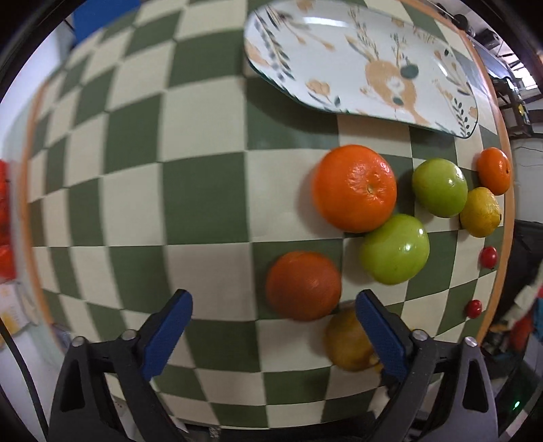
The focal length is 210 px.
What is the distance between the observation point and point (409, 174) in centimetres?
16.7

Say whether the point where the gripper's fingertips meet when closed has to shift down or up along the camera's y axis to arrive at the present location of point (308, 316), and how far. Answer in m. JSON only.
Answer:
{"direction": "down", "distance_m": 0.025}

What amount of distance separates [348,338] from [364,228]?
0.289ft

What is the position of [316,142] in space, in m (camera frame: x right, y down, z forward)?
(0.036, -0.074, 0.162)

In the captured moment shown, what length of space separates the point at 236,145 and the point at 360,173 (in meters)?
0.10

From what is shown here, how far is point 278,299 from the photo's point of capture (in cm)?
14.2

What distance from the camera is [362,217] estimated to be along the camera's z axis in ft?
0.42

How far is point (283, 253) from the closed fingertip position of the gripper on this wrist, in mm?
49

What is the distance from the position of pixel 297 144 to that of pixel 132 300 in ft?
0.76

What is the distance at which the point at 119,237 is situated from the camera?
0.17 metres

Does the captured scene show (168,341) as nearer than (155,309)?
Yes

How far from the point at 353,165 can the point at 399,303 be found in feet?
0.54

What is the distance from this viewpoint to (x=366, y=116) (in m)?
0.13

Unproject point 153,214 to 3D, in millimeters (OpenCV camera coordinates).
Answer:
(-109, -15, 169)

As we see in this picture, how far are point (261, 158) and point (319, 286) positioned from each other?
0.11 meters

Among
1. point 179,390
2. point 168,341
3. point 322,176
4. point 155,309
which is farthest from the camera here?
point 179,390

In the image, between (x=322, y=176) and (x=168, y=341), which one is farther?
(x=322, y=176)

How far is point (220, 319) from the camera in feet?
0.61

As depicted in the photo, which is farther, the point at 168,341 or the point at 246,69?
the point at 246,69

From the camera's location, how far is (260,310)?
185mm

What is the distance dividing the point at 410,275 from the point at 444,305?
146mm

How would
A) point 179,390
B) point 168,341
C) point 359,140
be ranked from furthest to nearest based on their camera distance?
1. point 179,390
2. point 359,140
3. point 168,341

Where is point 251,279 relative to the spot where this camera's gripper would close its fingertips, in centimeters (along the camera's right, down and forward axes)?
(-1.9, 0.8, 4.9)

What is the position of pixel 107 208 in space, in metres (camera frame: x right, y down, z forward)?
(-0.173, -0.023, 0.166)

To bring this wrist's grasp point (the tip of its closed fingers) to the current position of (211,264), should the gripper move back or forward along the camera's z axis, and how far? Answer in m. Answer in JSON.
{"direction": "forward", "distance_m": 0.046}

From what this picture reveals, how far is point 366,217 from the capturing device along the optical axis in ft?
0.42

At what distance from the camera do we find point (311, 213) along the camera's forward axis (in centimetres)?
17.1
